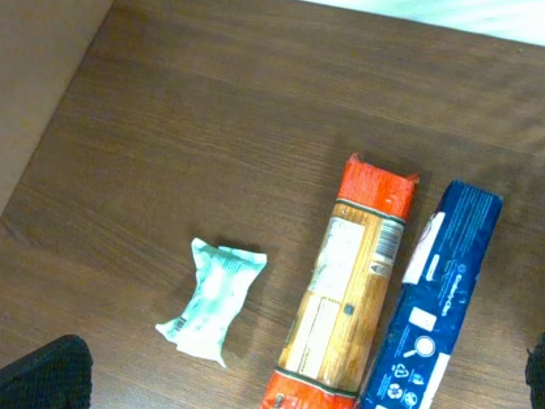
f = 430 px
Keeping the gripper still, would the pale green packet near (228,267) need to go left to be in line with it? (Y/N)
N
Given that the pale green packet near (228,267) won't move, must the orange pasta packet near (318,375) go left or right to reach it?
left
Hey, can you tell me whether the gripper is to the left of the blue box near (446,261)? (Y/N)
Y
